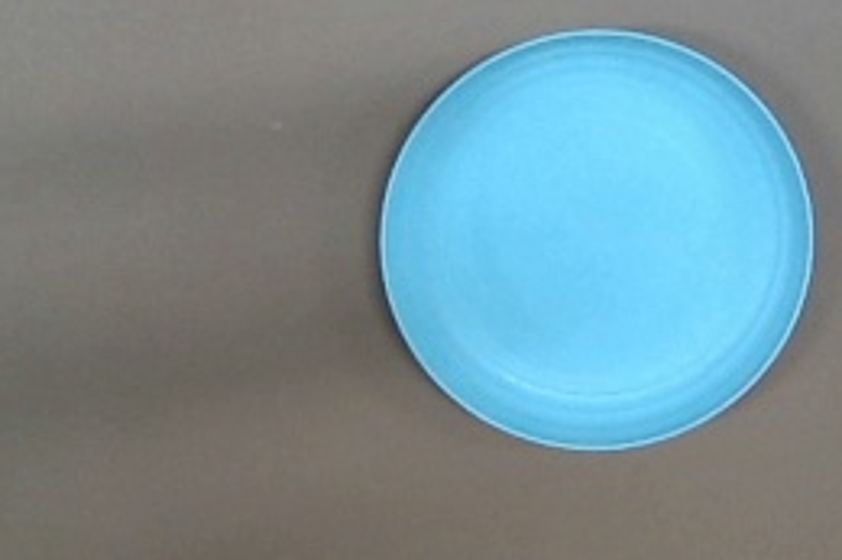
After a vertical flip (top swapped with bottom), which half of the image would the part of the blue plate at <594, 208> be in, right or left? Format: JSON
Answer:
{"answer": "right"}
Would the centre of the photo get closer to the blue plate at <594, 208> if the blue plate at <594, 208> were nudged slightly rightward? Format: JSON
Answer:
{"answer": "no"}
